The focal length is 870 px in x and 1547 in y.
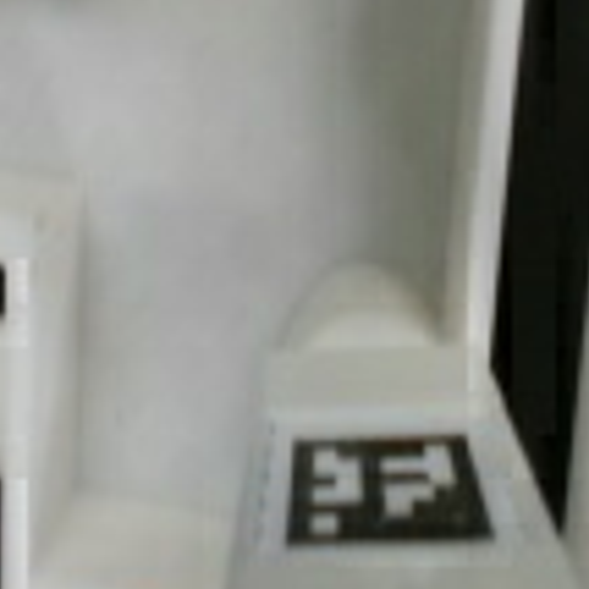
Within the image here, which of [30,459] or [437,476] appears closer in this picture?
[437,476]

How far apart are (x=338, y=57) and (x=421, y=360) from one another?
5.2 centimetres

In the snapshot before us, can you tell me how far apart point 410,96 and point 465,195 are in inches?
0.72

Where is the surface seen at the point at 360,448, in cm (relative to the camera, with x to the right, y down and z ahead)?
(0.7, 0.9, 8.7)

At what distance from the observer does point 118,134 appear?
5.94 inches

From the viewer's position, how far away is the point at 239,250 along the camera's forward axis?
0.499 ft

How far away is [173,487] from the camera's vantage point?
6.18 inches

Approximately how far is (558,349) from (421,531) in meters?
0.089

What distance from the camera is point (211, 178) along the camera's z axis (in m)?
0.151

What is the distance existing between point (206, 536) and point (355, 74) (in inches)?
2.02

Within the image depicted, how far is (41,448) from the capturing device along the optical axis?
0.449 ft

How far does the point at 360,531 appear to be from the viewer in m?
0.075

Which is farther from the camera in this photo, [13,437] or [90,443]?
[90,443]

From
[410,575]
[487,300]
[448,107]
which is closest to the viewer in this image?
[410,575]

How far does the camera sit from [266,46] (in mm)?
148

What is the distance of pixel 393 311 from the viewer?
137mm

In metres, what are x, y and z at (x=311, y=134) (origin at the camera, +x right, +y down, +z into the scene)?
(0.003, -0.015, 0.149)

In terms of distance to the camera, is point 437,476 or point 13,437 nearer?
point 437,476

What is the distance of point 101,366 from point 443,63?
6.6 cm

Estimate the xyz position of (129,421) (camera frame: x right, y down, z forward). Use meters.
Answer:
(-0.029, 0.013, 0.156)

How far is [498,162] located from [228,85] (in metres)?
0.049

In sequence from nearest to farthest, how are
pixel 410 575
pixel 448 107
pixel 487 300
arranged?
pixel 410 575 < pixel 487 300 < pixel 448 107

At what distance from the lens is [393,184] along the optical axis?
0.150 m
